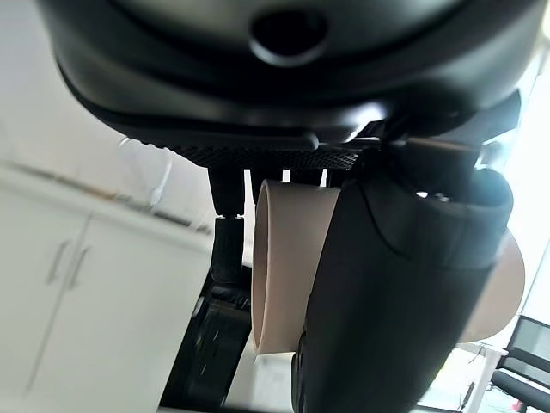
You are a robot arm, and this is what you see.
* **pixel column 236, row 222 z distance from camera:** 14.0 centimetres
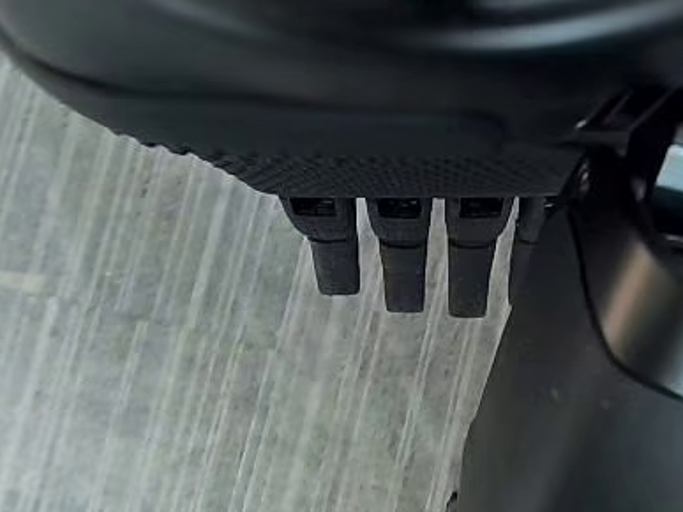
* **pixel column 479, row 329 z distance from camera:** 53.8 centimetres
